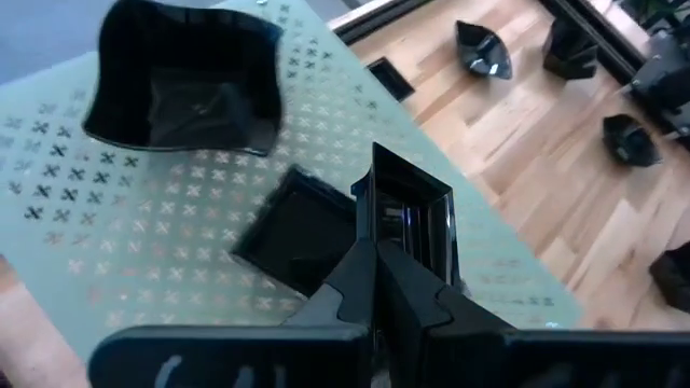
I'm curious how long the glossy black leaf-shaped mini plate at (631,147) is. 85 millimeters
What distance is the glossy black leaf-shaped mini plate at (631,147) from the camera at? 512 millimeters
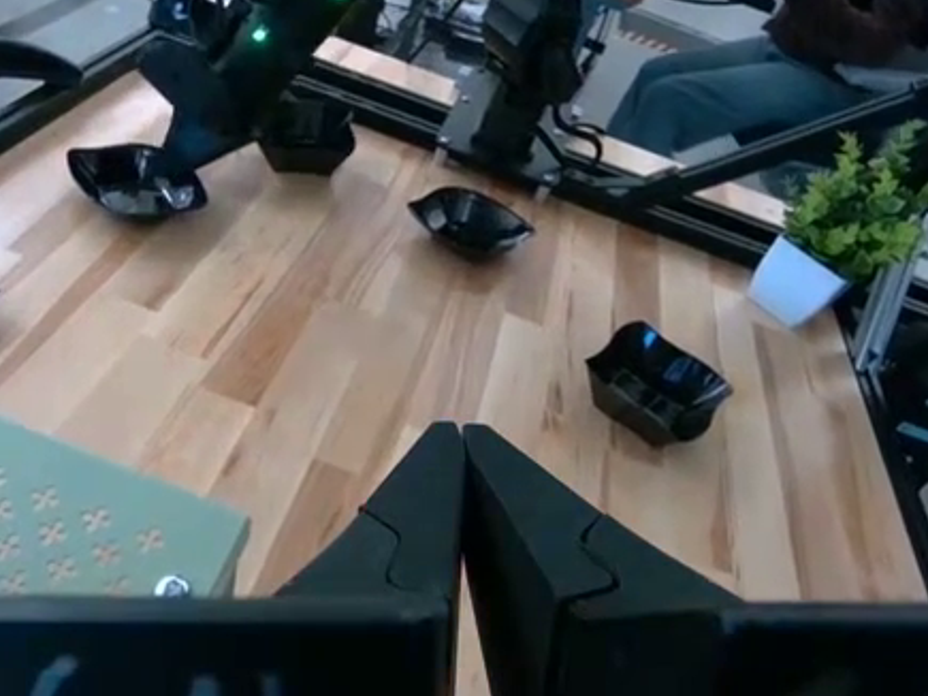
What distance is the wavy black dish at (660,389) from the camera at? 487 millimeters
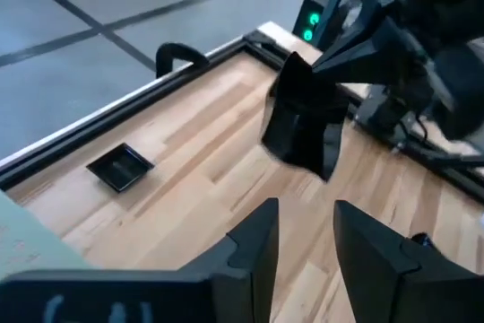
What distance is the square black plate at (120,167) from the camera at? 410 millimeters
